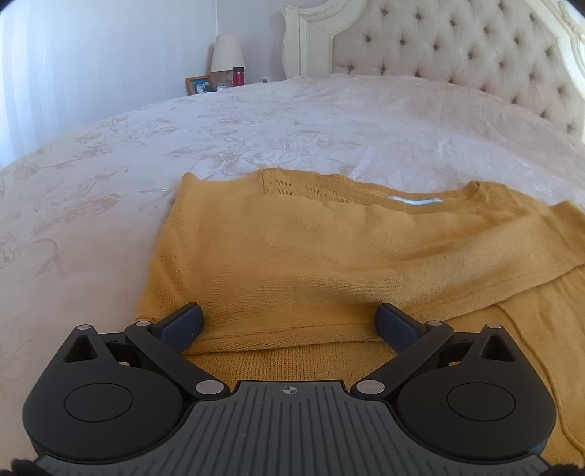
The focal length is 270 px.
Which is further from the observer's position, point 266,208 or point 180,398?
point 266,208

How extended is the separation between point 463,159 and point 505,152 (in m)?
0.207

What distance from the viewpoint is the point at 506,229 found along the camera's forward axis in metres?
0.153

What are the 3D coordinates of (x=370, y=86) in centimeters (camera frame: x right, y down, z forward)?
(26.5, -52.2, 75.6)

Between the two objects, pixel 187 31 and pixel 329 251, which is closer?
pixel 329 251

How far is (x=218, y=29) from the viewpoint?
122.2cm

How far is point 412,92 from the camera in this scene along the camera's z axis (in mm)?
716

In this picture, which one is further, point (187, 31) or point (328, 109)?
point (187, 31)

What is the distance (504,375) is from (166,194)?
24.3 centimetres

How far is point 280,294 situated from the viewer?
0.416 feet

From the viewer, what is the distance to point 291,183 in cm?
22.3

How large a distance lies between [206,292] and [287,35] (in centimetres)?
140.0

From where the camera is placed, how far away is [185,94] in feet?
4.177

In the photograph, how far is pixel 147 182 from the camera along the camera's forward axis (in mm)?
232

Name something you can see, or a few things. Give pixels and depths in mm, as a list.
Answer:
- red flask (238, 76): 1094 mm
- lamp (226, 53): 1147 mm
- big bed (292, 121): 423 mm

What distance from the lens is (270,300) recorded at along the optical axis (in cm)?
12.4

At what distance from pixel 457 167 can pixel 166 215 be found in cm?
33.6

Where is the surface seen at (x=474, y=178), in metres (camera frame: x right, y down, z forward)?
(0.228, -0.083, 0.272)
